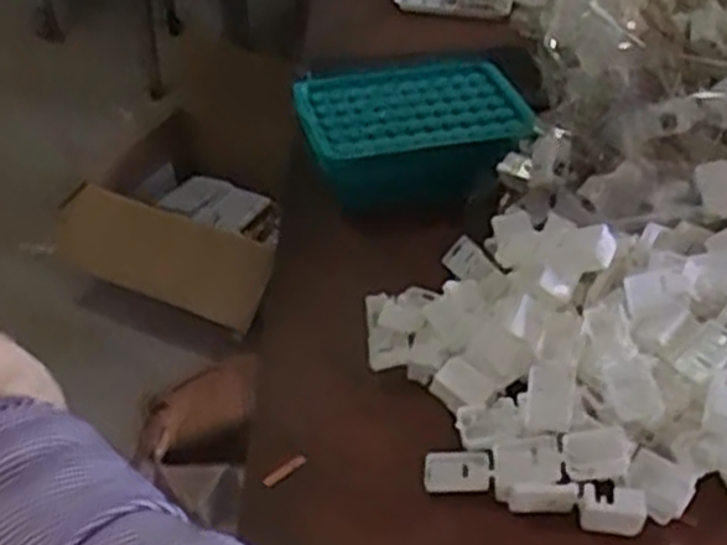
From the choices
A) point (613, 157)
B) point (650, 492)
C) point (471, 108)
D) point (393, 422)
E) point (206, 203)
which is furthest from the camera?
point (206, 203)

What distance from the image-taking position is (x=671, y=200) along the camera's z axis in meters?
0.46

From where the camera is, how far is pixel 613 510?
15.19 inches

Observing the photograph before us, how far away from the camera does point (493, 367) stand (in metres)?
0.43

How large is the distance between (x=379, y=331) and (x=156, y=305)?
1.08 meters

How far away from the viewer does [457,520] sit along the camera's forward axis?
0.40 metres

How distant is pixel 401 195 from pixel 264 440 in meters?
0.18

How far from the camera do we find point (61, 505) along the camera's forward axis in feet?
0.98

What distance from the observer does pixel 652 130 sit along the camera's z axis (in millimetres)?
466

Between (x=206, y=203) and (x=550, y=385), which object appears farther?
(x=206, y=203)

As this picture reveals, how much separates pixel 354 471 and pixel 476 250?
5.96 inches

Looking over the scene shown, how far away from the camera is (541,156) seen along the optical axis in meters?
0.51

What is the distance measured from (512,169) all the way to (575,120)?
0.145 ft

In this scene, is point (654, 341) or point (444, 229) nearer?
point (654, 341)

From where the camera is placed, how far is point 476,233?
51.9cm

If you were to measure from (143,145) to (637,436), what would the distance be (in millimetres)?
1707

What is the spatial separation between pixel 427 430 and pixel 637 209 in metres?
0.15

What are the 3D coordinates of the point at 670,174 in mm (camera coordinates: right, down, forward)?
(151, -48, 464)

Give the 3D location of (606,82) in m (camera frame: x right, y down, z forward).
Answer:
(0.124, -0.097, 0.486)

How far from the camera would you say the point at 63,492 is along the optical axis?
0.998ft

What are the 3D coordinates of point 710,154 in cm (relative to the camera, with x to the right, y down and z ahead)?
(17.2, -5.8, 46.9)

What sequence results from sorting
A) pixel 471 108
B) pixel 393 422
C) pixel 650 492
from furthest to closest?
pixel 471 108
pixel 393 422
pixel 650 492

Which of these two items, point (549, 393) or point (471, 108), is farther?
point (471, 108)
